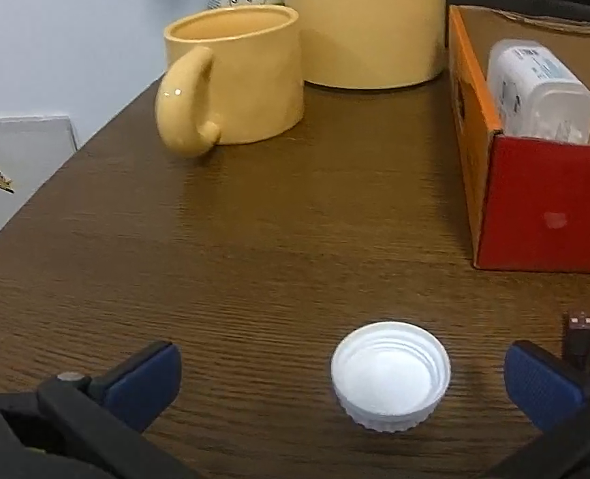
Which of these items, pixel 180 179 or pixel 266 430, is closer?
pixel 266 430

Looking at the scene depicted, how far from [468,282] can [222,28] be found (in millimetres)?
270

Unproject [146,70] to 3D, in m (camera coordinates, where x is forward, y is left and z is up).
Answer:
(0.741, 0.235, 0.260)

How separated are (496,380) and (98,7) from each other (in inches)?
30.00

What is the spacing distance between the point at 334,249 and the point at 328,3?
219mm

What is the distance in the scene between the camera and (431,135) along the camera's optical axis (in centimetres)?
33.5

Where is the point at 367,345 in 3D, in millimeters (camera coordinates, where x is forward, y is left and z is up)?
(180, -26, -38)

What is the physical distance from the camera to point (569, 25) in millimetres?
338

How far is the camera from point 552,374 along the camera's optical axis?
0.349 ft

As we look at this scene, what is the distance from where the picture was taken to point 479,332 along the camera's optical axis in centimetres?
19.9

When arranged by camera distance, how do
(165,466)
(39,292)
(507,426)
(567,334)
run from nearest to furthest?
1. (165,466)
2. (507,426)
3. (567,334)
4. (39,292)

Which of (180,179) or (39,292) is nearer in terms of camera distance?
(39,292)

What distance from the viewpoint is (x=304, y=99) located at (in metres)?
0.40

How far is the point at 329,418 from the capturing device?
0.18 meters

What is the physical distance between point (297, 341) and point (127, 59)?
67.3cm

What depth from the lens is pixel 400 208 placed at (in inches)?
10.74

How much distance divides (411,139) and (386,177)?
52 millimetres

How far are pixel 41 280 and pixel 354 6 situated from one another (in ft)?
0.96

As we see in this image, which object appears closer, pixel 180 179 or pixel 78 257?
pixel 78 257

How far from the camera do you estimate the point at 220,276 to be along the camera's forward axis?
0.24m

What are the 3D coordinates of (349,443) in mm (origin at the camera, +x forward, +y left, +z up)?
(167, -18, -71)

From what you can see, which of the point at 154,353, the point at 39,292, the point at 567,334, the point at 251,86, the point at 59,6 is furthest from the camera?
the point at 59,6

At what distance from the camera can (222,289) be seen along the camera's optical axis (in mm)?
236
